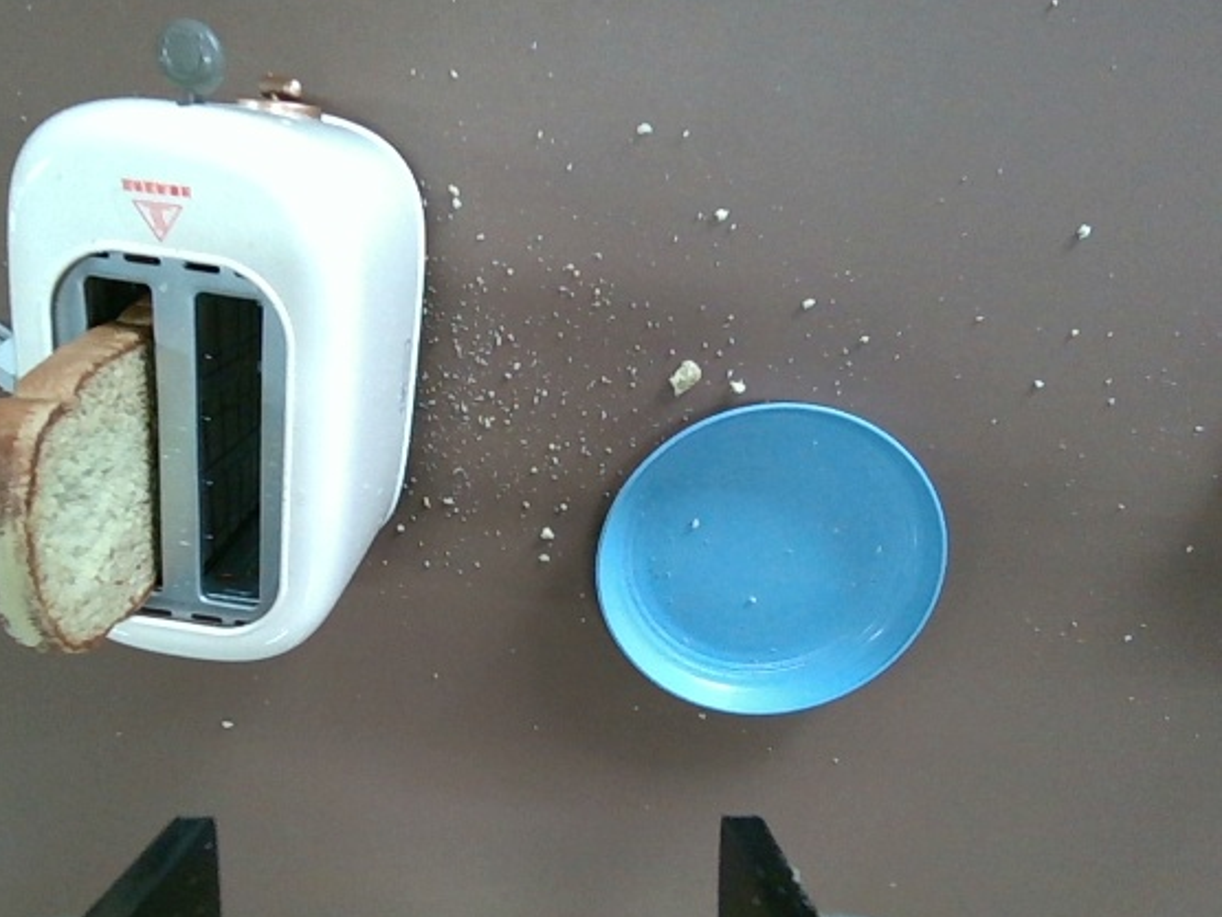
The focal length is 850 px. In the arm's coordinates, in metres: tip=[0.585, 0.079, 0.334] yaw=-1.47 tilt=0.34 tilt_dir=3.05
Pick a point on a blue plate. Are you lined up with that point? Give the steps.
Blue plate: at (774, 546)
Where the gripper would land: (544, 377)
Offset right in the image ≈ 0.135 m
Offset up in the image ≈ -0.101 m
Image right, in the arm's axes = (cos(yaw), sin(yaw)) = (cos(-1.47), sin(-1.47)) = (0.101, -0.995)
Image up, in the arm's axes = (-sin(yaw), cos(yaw)) = (0.995, 0.101)
Move = offset right * image right + offset up * image up = 0.135 * (0.101, -0.995) + (-0.101) * (0.995, 0.101) = (-0.087, -0.145) m
Target = tip + move = (0.585, 0.079) + (-0.087, -0.145) = (0.498, -0.066) m
Length of the move = sqrt((-0.087)^2 + (-0.145)^2) = 0.169 m
Lined up (within 0.02 m)? 0.169 >= 0.02, so no
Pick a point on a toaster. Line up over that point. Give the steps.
Toaster: at (267, 227)
Where the gripper would land: (544, 377)
Offset right in the image ≈ -0.089 m
Offset up in the image ≈ 0.096 m
Image right, in the arm's axes = (cos(yaw), sin(yaw)) = (cos(-1.47), sin(-1.47)) = (0.101, -0.995)
Image up, in the arm's axes = (-sin(yaw), cos(yaw)) = (0.995, 0.101)
Move = offset right * image right + offset up * image up = -0.089 * (0.101, -0.995) + 0.096 * (0.995, 0.101) = (0.087, 0.098) m
Target = tip + move = (0.585, 0.079) + (0.087, 0.098) = (0.672, 0.177) m
Length of the move = sqrt(0.087^2 + 0.098^2) = 0.131 m
Lined up already (within 0.02 m)? 0.131 >= 0.02, so no
